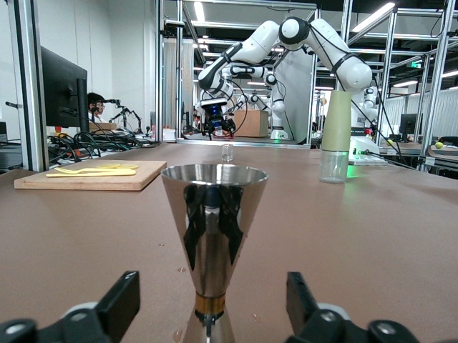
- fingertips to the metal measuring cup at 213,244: 61mm.
